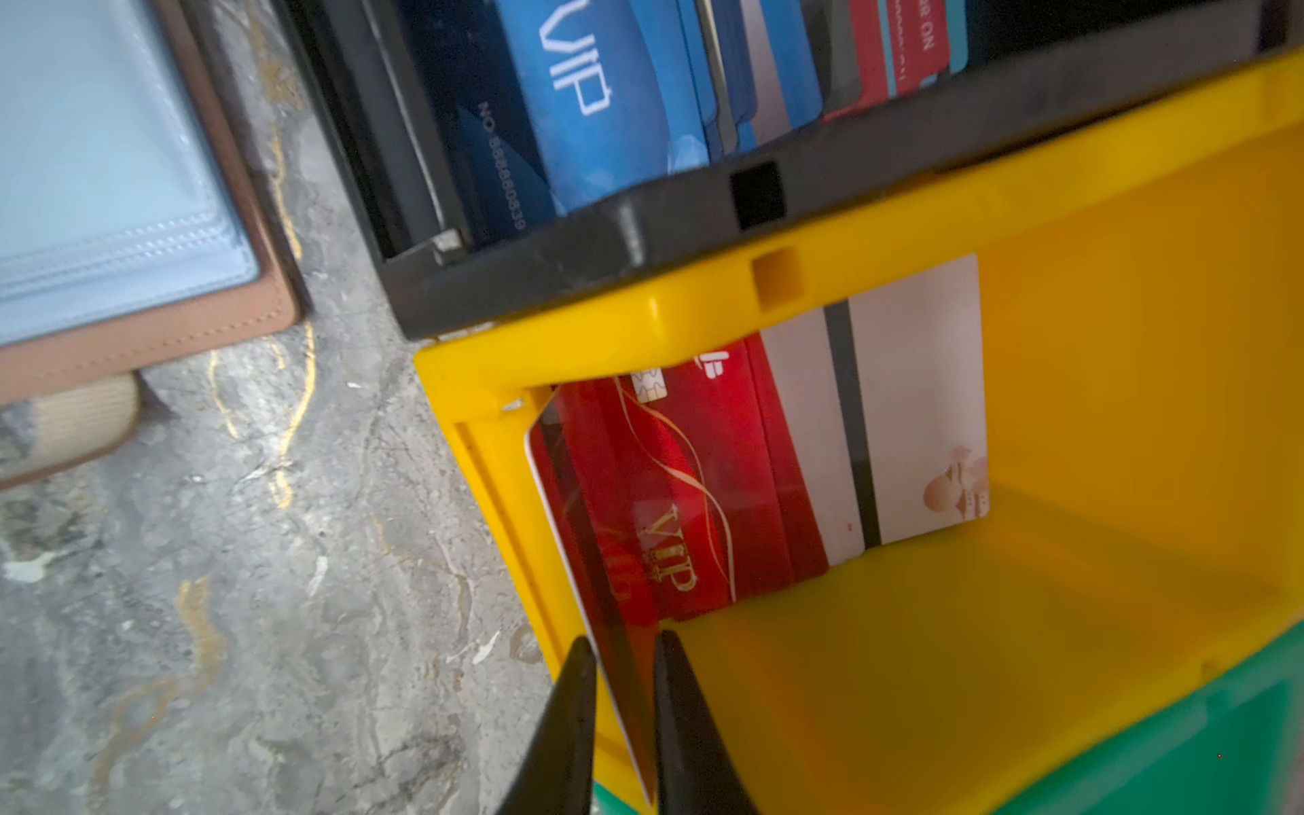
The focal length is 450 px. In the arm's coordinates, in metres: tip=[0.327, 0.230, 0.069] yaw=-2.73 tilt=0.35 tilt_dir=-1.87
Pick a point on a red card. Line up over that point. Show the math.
Red card: at (606, 636)
Where the gripper would land: (616, 660)
Offset right in the image ≈ -0.002 m
Offset up in the image ≈ 0.007 m
Image right, in the arm's axes = (cos(yaw), sin(yaw)) = (cos(-2.73), sin(-2.73)) = (-0.916, -0.400)
Image up, in the arm's axes = (-sin(yaw), cos(yaw)) = (0.400, -0.916)
Move = offset right × image right + offset up × image up = -0.002 × (-0.916, -0.400) + 0.007 × (0.400, -0.916) = (0.005, -0.006) m
Goal = tip + move = (0.327, 0.230) + (0.005, -0.006) = (0.332, 0.224) m
Distance to move = √(0.005² + (-0.006)²) = 0.008 m
Lined up already (within 0.02 m)? 0.008 < 0.02, so yes
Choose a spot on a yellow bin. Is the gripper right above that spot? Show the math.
Yellow bin: at (1129, 354)
Where the gripper would land: (616, 660)
Offset right in the image ≈ 0.138 m
Offset up in the image ≈ 0.054 m
Image right, in the arm's axes = (cos(yaw), sin(yaw)) = (cos(-2.73), sin(-2.73)) = (-0.916, -0.400)
Image up, in the arm's axes = (-sin(yaw), cos(yaw)) = (0.400, -0.916)
Move = offset right × image right + offset up × image up = 0.138 × (-0.916, -0.400) + 0.054 × (0.400, -0.916) = (-0.105, -0.105) m
Goal = tip + move = (0.327, 0.230) + (-0.105, -0.105) = (0.222, 0.125) m
Distance to move = √((-0.105)² + (-0.105)²) = 0.148 m
Lined up (within 0.02 m)? 0.148 ≥ 0.02, so no
